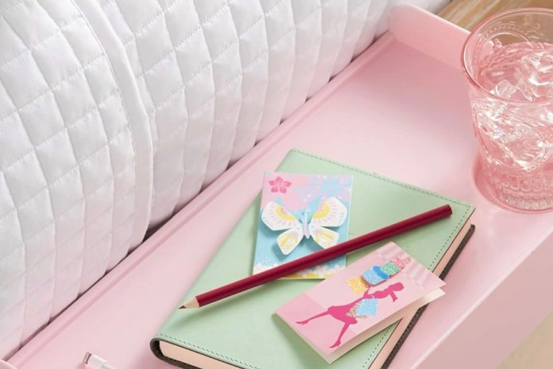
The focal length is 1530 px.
For my lab report, what is the width of the red pencil?
-> 0.6 cm
Estimate depth: the red pencil.
A: 396.3 cm
B: 91.5 cm
C: 43.9 cm
D: 190.4 cm
-> B: 91.5 cm
What depth would a depth sensor at the camera report for the mint green notebook?
A: 88.5 cm
B: 40.5 cm
-> A: 88.5 cm
